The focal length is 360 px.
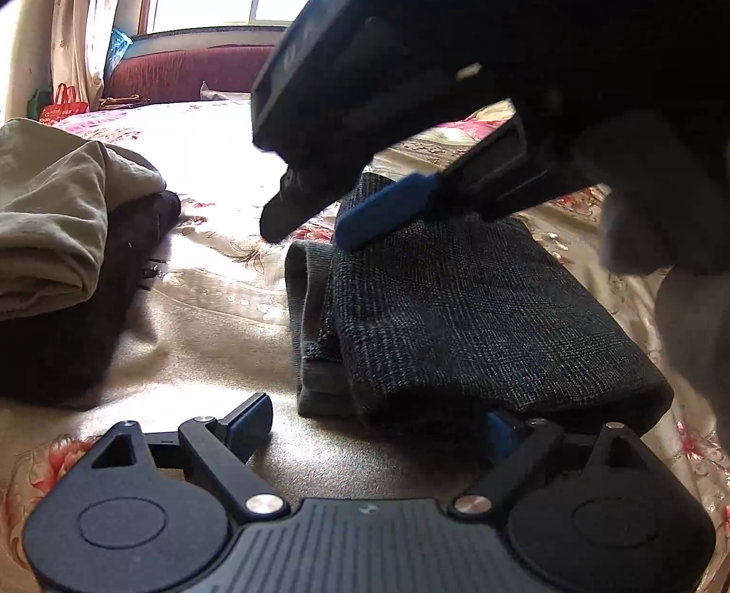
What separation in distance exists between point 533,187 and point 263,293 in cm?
18.9

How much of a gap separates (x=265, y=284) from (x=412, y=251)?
4.30 inches

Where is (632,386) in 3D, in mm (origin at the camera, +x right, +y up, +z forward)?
(133, -42, 135)

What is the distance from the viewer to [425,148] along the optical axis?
78.2 cm

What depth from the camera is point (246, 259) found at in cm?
26.9

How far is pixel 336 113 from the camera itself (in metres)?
0.068

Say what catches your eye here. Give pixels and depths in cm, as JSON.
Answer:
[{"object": "dark checked pants", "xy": [460, 319], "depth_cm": 17.4}]

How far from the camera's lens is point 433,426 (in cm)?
15.3

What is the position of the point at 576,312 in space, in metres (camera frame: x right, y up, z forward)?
(0.130, -0.008, 0.192)

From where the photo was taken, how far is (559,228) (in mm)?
548

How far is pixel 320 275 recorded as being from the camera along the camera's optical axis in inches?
7.81

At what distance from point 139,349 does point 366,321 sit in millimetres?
146

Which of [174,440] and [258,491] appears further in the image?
[174,440]

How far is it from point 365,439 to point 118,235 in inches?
8.02

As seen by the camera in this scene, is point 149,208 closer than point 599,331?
No

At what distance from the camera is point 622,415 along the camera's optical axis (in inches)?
5.74

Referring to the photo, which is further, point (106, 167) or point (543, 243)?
point (543, 243)

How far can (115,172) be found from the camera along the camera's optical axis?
7.79 inches
